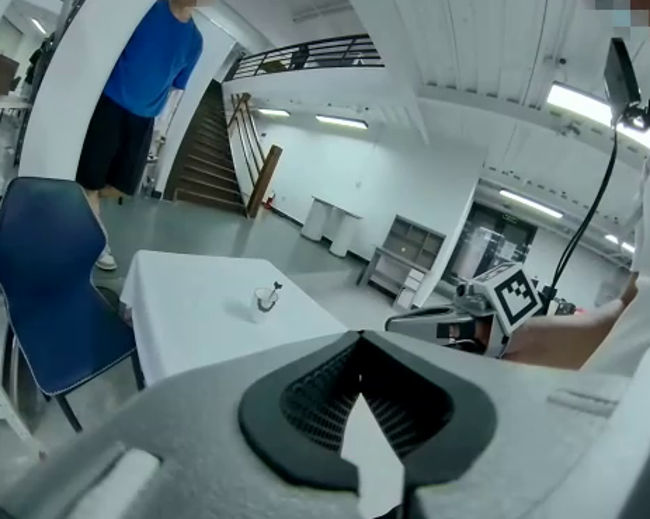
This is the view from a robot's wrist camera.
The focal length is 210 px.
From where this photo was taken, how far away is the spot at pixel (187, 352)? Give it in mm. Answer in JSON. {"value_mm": 472}
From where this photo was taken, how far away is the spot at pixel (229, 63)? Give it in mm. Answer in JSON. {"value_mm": 4568}
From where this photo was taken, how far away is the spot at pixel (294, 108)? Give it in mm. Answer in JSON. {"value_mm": 4224}
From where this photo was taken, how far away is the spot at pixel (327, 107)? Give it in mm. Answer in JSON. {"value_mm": 3650}
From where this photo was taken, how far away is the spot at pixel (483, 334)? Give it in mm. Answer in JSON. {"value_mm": 203}
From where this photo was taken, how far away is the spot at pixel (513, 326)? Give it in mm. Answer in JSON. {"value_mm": 180}
